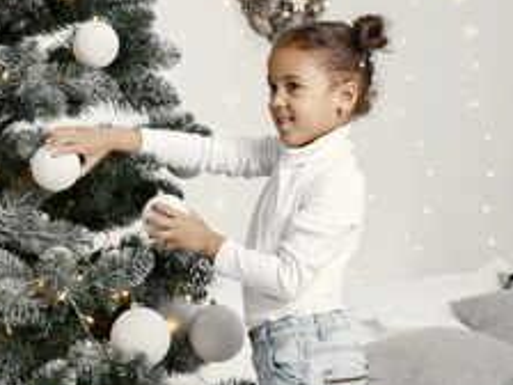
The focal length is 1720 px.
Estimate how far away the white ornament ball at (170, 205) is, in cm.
296.1
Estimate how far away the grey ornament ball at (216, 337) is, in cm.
299.8
